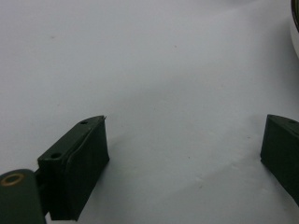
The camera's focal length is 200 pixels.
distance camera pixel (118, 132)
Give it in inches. 4.4 inches.
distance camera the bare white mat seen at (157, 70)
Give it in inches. 5.2 inches.
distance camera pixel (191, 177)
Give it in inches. 3.8 inches.
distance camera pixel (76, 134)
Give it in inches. 3.0 inches.
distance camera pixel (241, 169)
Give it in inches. 3.7 inches.
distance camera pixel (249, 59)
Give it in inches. 5.1 inches.
